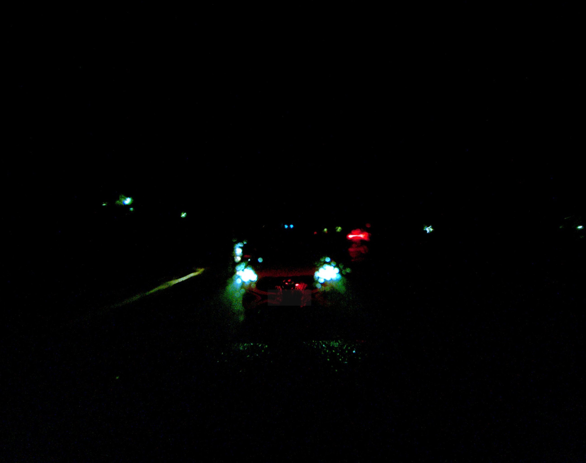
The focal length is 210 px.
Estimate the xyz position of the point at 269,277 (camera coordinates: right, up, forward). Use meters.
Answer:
(-0.41, -0.73, 3.47)

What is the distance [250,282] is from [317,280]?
3.66ft

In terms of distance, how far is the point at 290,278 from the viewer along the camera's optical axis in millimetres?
3403

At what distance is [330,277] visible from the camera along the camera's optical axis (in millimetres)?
3640

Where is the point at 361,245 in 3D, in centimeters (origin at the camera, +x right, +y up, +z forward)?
(721, -125, 2209)

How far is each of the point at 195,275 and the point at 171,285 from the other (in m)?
1.58

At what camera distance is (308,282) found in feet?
10.9

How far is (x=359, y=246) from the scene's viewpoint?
19.0m

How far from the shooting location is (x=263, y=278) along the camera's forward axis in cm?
343

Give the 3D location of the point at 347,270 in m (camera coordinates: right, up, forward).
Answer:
(2.26, -1.53, 8.72)

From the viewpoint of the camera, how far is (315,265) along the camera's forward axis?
390 centimetres

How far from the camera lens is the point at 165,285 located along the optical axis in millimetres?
6410

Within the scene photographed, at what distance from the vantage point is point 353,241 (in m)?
19.3

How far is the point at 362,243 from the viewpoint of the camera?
18968 mm
